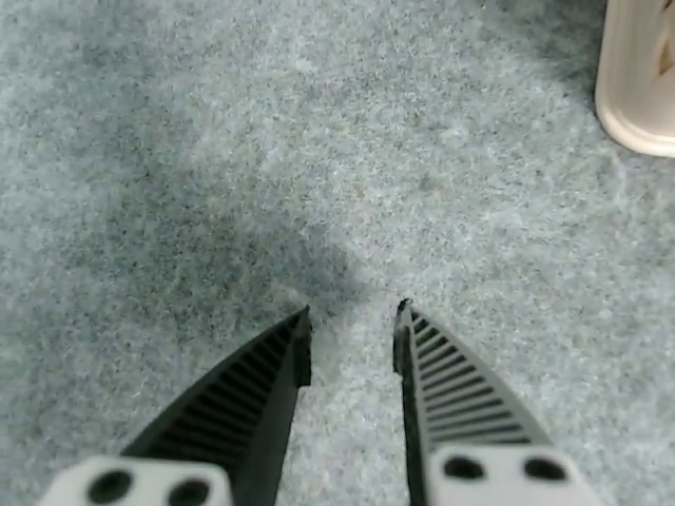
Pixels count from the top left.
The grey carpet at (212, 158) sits 166 mm from the camera.
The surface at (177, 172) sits 168 mm from the camera.
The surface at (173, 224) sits 166 mm from the camera.
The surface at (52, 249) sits 173 mm from the camera.
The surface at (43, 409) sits 168 mm from the camera.
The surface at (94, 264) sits 170 mm from the camera.
